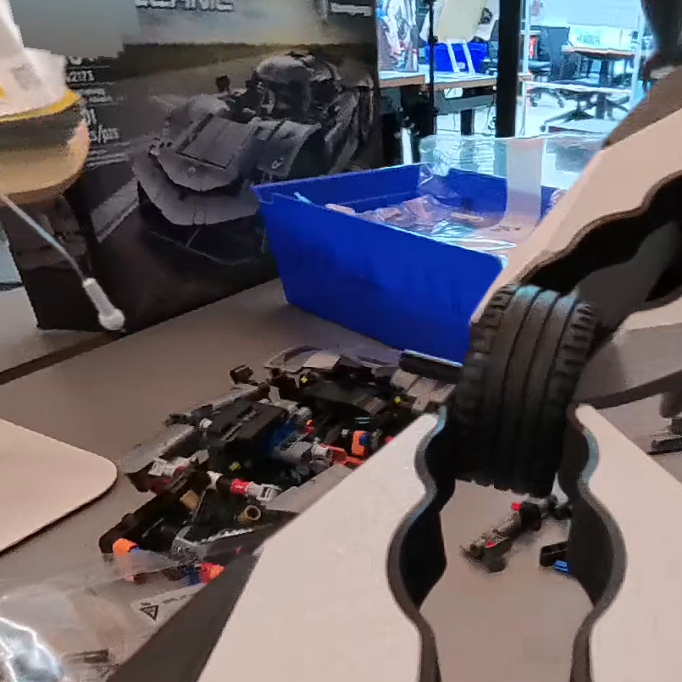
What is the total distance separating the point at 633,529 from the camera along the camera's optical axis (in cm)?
8.7

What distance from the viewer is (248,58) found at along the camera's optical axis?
70.0 cm

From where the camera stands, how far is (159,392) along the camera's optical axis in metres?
0.531

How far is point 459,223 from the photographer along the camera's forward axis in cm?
69.3

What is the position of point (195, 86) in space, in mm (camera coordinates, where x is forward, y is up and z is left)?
(661, 195, 103)

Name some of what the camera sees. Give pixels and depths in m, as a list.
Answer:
- blue bin (374, 254): 0.552 m
- grey tabletop (66, 403): 0.523 m
- half-built model (260, 457): 0.349 m

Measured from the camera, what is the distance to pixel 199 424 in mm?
383

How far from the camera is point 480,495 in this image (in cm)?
37.8

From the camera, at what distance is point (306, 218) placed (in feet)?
1.988

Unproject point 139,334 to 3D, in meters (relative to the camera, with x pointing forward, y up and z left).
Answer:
(0.635, -0.004, 0.154)

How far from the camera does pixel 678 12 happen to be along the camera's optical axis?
1.428 meters
